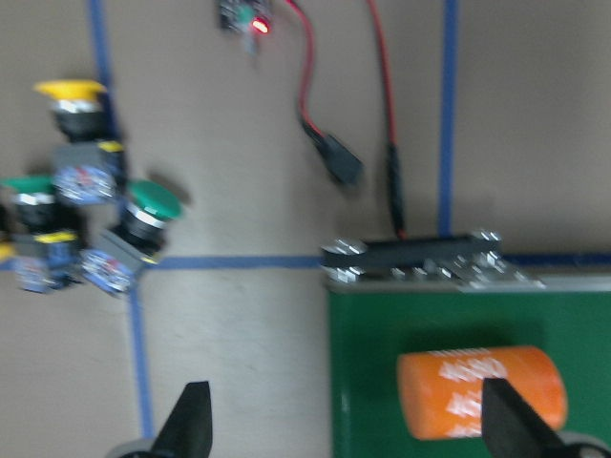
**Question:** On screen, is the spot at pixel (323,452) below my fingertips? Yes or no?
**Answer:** yes

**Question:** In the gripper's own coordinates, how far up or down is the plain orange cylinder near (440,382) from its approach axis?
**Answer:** 2.1 in down

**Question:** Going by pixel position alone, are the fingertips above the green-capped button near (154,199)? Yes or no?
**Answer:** no

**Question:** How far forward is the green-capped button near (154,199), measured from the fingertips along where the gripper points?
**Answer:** 6.4 in

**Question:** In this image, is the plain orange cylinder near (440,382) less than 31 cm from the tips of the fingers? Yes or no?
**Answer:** yes

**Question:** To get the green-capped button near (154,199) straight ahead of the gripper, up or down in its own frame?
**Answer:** up

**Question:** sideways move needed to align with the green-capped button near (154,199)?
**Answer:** 4.9 in left

